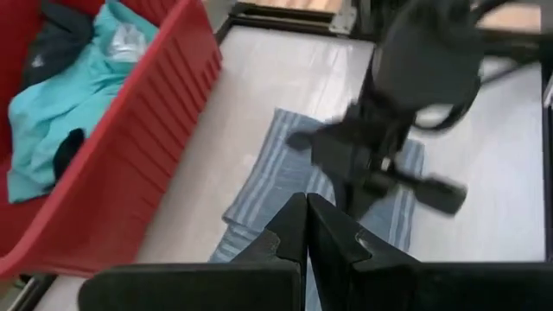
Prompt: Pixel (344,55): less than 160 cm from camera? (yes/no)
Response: Yes.

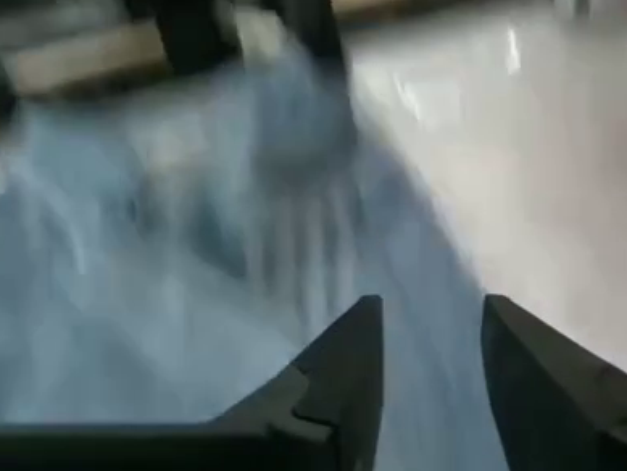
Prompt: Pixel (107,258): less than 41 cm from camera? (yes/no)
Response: Yes.

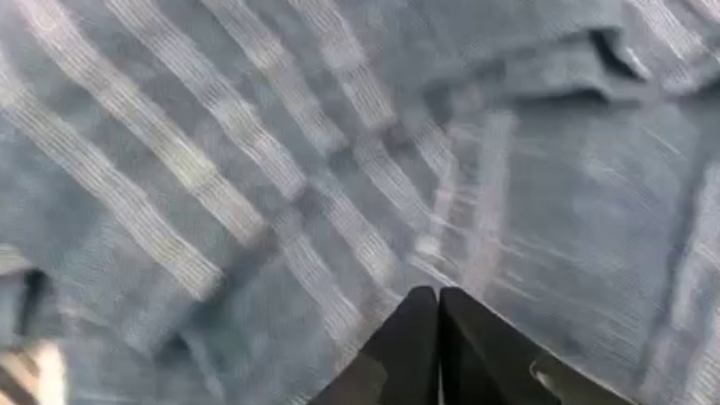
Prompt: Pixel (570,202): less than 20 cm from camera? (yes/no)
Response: Yes.

